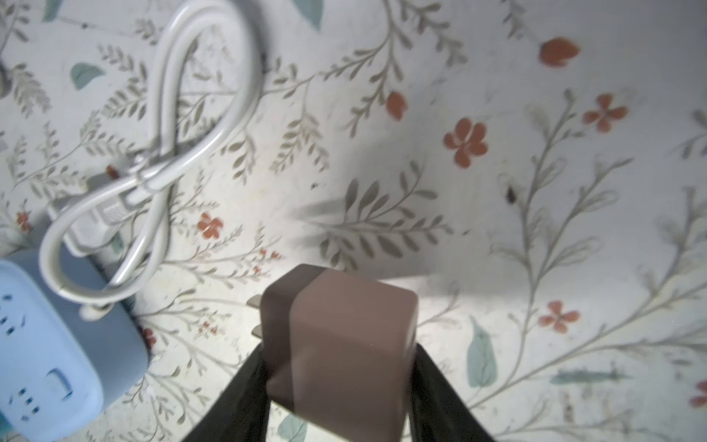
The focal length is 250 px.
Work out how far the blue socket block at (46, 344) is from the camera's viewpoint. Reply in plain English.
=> Estimated at 13.2cm.
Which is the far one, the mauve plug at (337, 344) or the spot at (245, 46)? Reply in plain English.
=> The spot at (245, 46) is farther.
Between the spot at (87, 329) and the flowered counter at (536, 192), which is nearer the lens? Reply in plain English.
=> The nearer one is the flowered counter at (536, 192).
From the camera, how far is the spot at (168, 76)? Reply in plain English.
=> Looks like 11.6cm.
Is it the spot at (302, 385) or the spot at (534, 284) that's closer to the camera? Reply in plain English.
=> That would be the spot at (302, 385).
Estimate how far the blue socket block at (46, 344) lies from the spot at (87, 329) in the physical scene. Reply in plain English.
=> My estimate is 2.2cm.
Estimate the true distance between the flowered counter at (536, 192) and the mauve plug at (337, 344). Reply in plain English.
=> About 9.3cm, straight-line.
